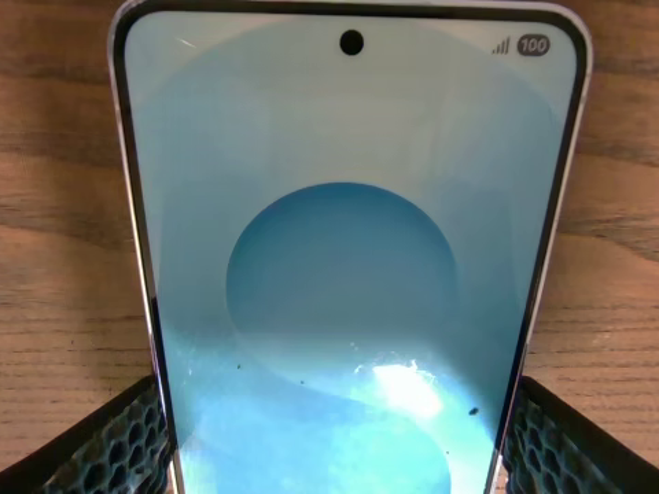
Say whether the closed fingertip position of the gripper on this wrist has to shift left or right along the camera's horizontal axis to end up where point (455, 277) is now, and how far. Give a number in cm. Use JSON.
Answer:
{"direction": "right", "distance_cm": 2.2}

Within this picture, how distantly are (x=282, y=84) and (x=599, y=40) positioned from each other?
0.169 ft

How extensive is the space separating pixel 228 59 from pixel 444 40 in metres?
0.03

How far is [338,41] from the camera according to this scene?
0.06 metres

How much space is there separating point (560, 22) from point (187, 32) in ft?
0.17

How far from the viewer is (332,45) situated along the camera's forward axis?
63mm

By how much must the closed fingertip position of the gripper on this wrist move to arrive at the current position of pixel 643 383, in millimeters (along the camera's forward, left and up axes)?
(2, -70, 4)

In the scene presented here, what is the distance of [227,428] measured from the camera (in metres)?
0.09

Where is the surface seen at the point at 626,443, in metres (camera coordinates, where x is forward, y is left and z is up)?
(0.104, -0.070, -0.047)

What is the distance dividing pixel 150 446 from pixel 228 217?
0.05m

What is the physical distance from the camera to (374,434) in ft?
0.30

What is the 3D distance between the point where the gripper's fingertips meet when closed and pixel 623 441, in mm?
72

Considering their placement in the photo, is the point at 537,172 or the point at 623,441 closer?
the point at 537,172

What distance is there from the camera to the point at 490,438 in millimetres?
92

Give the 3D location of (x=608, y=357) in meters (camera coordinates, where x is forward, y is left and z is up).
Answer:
(0.095, -0.060, -0.024)

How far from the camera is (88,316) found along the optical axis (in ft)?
0.29

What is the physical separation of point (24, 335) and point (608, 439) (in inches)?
4.20

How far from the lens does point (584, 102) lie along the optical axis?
2.73 inches

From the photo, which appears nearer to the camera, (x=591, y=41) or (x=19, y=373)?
(x=591, y=41)

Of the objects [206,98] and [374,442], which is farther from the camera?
[374,442]

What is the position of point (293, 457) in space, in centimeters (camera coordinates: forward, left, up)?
(9.3, 0.8, -4.4)

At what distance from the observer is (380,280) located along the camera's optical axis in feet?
0.26

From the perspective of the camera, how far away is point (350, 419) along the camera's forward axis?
89mm
